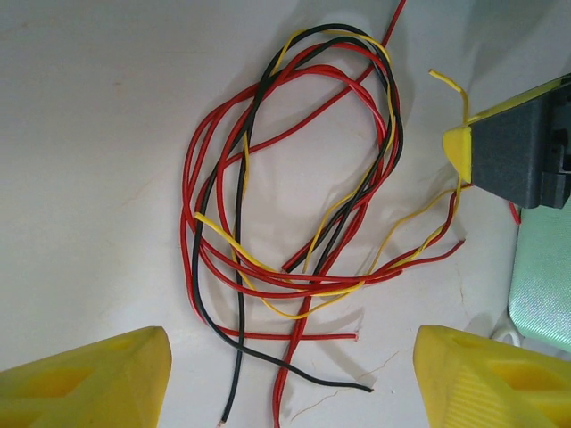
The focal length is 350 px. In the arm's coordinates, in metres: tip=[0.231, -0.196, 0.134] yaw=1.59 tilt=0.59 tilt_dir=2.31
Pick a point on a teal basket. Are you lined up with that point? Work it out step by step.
Teal basket: at (540, 294)
Spot straight below the gripper: (201, 265)
Gap right in the image ≈ 0.279 m
Gap up in the image ≈ -0.051 m
Image right, in the arm's axes = (cos(yaw), sin(yaw)) = (cos(1.59), sin(1.59)) = (-0.019, 1.000)
Image up, in the arm's axes = (-sin(yaw), cos(yaw)) = (-1.000, -0.019)
Move = gap right × image right + gap up × image up = 0.279 × (-0.019, 1.000) + (-0.051) × (-1.000, -0.019) = (0.046, 0.280) m
Target = tip + move = (0.231, -0.196) + (0.046, 0.280) = (0.277, 0.084) m
Length of the move = √(0.046² + 0.280²) = 0.284 m
Lined up (within 0.02 m)? 0.284 ≥ 0.02, so no
